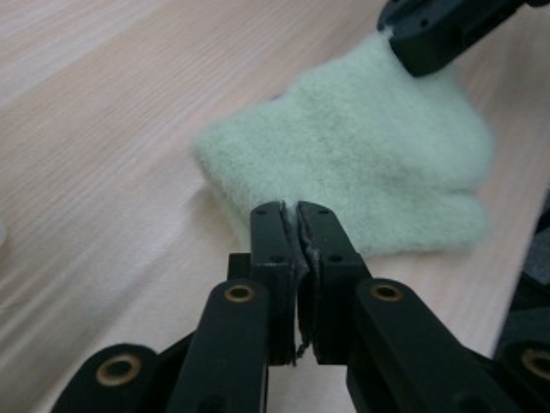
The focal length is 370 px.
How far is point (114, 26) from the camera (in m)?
0.162
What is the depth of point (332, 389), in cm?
11.2
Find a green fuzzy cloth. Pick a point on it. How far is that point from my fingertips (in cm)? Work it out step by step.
Where the fingertips would meet: at (291, 231), depth ~ 11.4 cm
Green fuzzy cloth: at (366, 145), depth ~ 12.4 cm
Forward = object depth - fingertip depth = 12.4 - 11.4 = 1.0 cm
Right of the fingertips ~ 2.6 cm
Down from the fingertips ~ -2.8 cm
Total distance = sqrt(forward**2 + right**2 + down**2) = sqrt(1.0**2 + 2.6**2 + (-2.8)**2) = 3.9 cm
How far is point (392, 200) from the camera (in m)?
0.122
